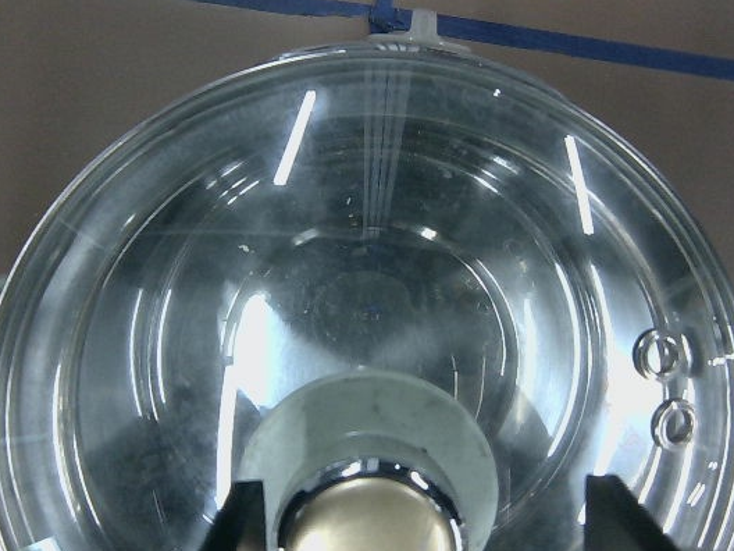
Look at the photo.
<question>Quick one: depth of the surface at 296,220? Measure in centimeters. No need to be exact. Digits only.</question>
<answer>22</answer>
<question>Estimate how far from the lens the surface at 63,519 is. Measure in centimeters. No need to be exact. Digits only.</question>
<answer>20</answer>
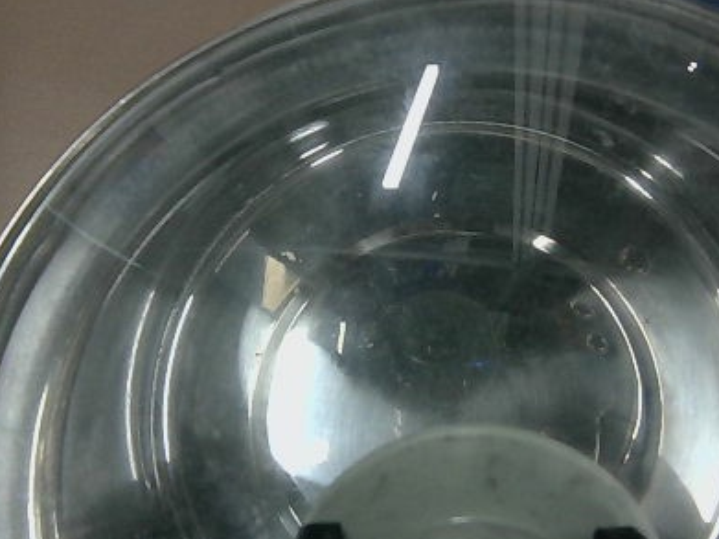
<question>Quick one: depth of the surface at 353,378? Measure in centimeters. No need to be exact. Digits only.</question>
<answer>25</answer>
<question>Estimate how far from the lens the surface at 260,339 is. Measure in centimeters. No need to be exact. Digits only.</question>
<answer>24</answer>
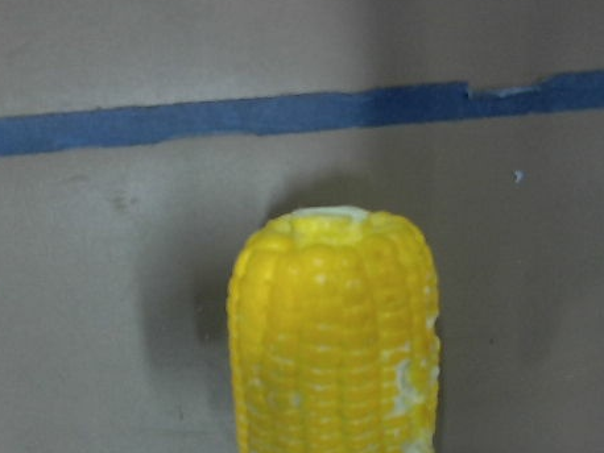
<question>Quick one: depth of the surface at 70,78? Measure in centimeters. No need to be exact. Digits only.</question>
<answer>16</answer>
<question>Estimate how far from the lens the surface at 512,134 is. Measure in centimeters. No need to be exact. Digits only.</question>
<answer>16</answer>
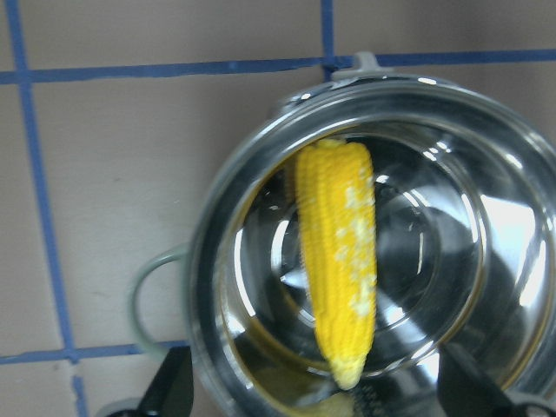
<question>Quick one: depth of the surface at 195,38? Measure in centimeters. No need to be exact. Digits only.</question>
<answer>34</answer>
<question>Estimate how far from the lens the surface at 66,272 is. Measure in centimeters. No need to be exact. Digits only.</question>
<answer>37</answer>
